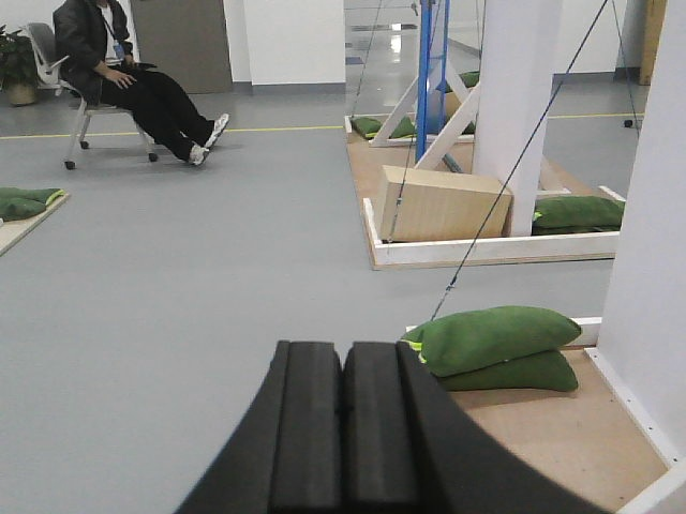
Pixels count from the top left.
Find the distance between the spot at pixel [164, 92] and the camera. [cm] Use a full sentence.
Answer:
Measured from the camera, the spot at pixel [164, 92] is 322.3 cm away.
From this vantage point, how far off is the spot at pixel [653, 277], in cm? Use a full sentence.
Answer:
The z-distance from the camera to the spot at pixel [653, 277] is 123.2 cm.
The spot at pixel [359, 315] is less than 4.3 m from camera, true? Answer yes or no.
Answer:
Yes
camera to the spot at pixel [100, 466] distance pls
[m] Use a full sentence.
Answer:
The camera is separated from the spot at pixel [100, 466] by 1.219 m.
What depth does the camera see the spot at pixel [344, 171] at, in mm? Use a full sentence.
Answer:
The spot at pixel [344, 171] lies at roughly 3145 mm from the camera.
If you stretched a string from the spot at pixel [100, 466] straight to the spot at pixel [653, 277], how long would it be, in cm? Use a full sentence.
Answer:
In the real scene, the spot at pixel [100, 466] and the spot at pixel [653, 277] are separated by 134.1 cm, point to point.
